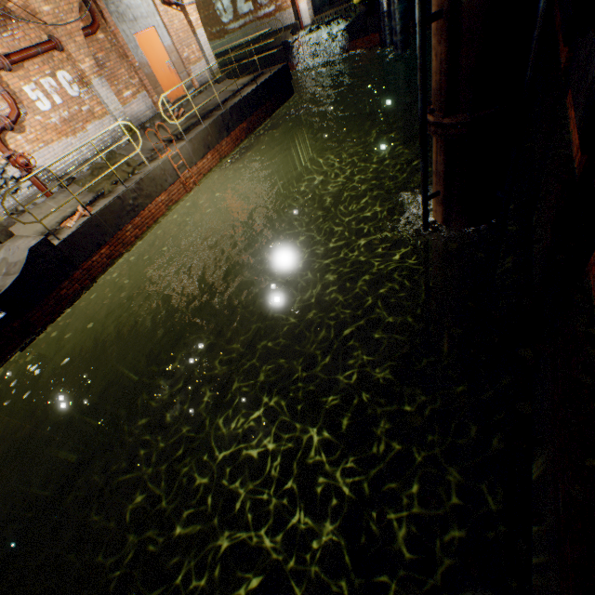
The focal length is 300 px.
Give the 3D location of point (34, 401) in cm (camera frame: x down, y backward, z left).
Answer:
(251, -721, 637)

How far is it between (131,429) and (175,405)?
4.22 ft

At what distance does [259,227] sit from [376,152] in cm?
844

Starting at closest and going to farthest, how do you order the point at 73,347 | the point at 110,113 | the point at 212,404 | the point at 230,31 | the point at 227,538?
1. the point at 227,538
2. the point at 73,347
3. the point at 212,404
4. the point at 110,113
5. the point at 230,31

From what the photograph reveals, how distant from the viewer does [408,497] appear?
5.84 metres

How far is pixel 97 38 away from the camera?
914 cm

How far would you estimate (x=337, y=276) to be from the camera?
10812 millimetres

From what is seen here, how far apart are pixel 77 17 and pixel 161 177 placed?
15.3ft

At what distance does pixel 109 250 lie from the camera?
317 inches

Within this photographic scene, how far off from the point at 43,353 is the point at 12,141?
5639 mm

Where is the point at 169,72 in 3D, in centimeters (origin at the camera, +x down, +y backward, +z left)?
(-844, -1119, 481)

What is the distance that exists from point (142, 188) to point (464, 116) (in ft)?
27.0

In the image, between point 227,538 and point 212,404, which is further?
point 212,404

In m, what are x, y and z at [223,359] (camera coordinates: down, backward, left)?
(2.02, -9.73, 2.42)

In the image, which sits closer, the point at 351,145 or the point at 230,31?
the point at 351,145

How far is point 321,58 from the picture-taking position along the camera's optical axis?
1714 centimetres

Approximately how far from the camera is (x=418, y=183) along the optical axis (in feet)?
43.3

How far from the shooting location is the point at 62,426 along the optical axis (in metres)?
7.79

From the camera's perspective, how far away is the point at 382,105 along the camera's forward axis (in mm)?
17484

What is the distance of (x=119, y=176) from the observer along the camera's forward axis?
29.0 ft

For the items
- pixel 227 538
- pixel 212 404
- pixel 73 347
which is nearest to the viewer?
pixel 227 538

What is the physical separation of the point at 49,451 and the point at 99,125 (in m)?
9.55
